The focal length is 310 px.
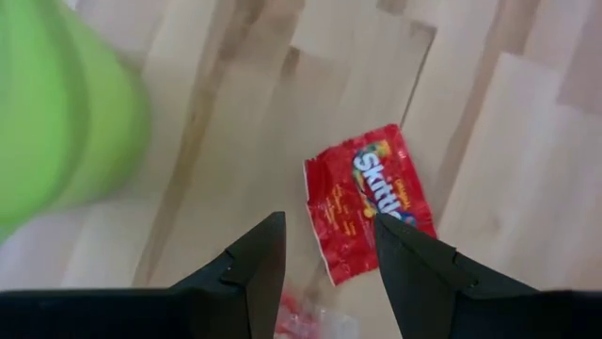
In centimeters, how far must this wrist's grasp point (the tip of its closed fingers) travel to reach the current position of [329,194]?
8.1

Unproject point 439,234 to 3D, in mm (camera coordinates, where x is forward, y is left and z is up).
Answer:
(195, -87, -40)

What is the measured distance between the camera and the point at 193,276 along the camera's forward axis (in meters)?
0.063

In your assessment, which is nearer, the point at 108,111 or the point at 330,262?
the point at 108,111

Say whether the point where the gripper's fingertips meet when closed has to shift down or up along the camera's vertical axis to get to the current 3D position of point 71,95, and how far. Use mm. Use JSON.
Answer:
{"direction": "up", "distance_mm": 48}

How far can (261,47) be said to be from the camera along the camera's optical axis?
200mm

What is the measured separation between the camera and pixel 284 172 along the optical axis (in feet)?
0.650

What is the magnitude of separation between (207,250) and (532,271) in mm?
210

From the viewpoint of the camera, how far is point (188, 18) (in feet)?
0.662

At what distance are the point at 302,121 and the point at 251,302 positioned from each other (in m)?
0.150

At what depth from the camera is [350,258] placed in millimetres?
192

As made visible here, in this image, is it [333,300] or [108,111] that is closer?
[108,111]

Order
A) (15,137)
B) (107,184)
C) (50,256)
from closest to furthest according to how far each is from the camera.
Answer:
(15,137) < (107,184) < (50,256)

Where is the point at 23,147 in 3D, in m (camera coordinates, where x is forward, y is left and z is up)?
(0.099, 0.093, 0.008)

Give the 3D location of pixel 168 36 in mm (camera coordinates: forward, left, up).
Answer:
(202, 90, 91)

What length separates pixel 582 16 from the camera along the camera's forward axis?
19.5 centimetres

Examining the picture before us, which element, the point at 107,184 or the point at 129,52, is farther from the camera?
the point at 129,52

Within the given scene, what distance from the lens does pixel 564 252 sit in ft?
0.632

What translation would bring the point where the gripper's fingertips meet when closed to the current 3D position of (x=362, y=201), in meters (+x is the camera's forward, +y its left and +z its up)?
(0.080, -0.026, 0.001)

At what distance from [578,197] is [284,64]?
0.207m

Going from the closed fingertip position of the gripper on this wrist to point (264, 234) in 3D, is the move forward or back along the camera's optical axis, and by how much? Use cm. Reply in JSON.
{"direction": "back", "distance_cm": 2.4}

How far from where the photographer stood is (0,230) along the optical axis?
11.7 cm

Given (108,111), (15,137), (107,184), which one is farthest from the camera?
(107,184)

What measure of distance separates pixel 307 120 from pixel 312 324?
132mm

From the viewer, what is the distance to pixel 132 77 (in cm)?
18.7

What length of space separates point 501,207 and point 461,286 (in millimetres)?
166
